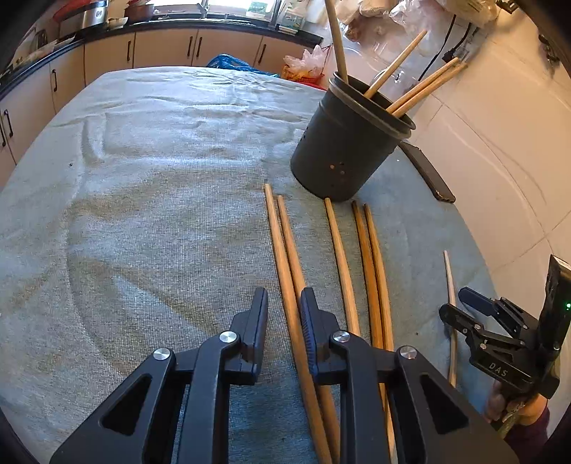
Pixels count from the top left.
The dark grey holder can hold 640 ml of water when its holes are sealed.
Query: Compute the norm of the vector from the dark grey perforated holder located at <342, 142> to the single chopstick located at <450, 282>. (Unit: cm) Leave out the unit.
Result: 20.5
Query: In the actual world, the spot at pixel <417, 299> is how far from the spot at pixel <261, 237>? (Unit: cm) Leave out the unit.
Result: 15.4
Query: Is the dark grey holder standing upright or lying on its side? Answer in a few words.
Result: Standing upright
Query: Quick check: how far is the spot at pixel <307, 205> from the phone located at <428, 171>? (Unit: cm) Leave out the unit.
Result: 33.2
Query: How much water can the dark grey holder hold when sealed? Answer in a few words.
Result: 640 ml
Query: Is the distance from the camera to the single chopstick located at <450, 282> smaller than the distance from the camera to the dark grey perforated holder located at <342, 142>? True or false?
Result: False.
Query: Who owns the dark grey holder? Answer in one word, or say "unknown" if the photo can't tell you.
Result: Unknown
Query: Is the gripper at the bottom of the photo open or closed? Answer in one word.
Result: Open
